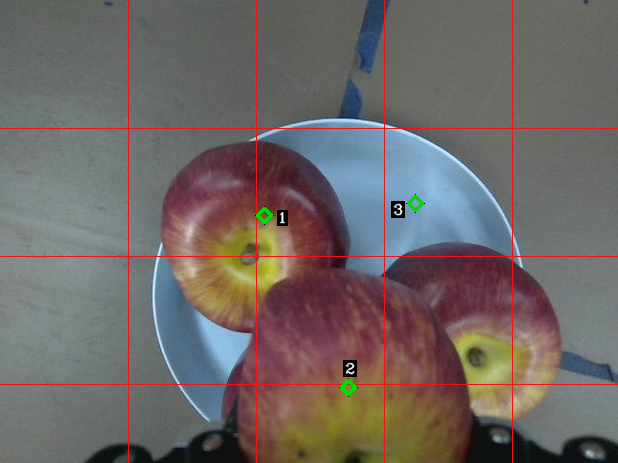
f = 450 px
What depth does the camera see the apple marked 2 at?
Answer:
100 millimetres
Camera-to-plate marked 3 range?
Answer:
226 millimetres
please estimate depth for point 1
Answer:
163 millimetres
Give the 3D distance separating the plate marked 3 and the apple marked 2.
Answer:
141 millimetres
